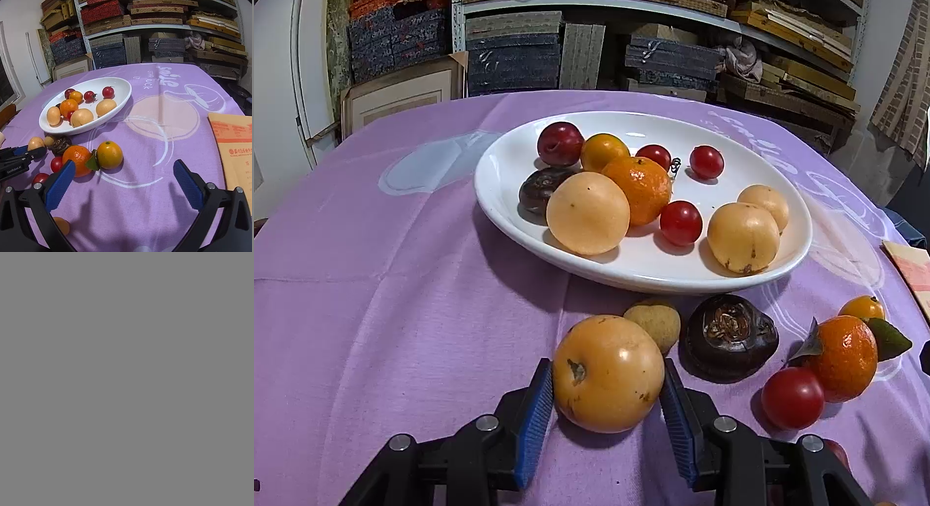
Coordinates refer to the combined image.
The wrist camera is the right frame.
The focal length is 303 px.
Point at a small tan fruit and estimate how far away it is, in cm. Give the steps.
Position in the image: (655, 321)
Endpoints: (638, 303), (677, 339)
Apparent span = √((677 − 638)² + (339 − 303)²) = 53 px
Actual span ≈ 2.4 cm
Depth = focal length × actual span ÷ apparent span = 303 × 2.4 ÷ 53 = 13.7 cm
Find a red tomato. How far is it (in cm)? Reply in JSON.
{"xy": [793, 397], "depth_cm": 10.7}
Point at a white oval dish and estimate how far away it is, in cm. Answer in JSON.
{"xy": [793, 259], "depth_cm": 14.7}
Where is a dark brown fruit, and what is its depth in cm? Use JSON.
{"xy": [732, 338], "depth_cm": 12.9}
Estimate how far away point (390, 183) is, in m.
0.243
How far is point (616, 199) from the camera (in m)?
0.156
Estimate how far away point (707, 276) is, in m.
0.170
